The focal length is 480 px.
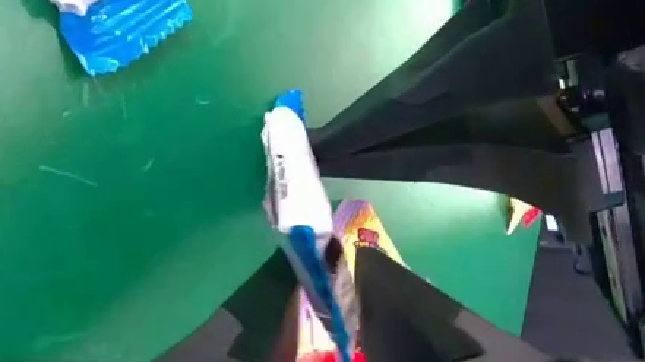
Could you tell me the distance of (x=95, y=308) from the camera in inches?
3.72

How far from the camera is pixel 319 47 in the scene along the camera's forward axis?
16.1 cm

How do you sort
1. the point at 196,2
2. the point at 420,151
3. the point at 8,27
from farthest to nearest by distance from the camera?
1. the point at 420,151
2. the point at 196,2
3. the point at 8,27

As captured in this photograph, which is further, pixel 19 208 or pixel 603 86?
pixel 603 86

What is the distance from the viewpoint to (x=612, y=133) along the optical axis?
124 mm

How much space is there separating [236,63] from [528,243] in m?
0.401

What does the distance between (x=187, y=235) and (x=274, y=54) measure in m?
0.060

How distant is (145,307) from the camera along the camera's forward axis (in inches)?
4.11

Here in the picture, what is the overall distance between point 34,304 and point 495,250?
1.077 ft

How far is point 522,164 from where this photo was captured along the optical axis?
0.126 m

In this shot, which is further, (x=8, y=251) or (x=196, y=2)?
(x=196, y=2)

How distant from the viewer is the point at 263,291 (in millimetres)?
80

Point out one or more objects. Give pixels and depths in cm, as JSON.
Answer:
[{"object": "slim white-and-blue bar", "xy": [300, 213], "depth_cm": 9.7}]

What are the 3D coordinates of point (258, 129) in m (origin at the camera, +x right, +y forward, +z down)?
(-0.019, 0.136, -0.015)

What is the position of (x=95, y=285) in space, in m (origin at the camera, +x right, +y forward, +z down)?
(-0.047, 0.094, 0.022)

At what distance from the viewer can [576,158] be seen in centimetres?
11.8

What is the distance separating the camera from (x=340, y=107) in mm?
173
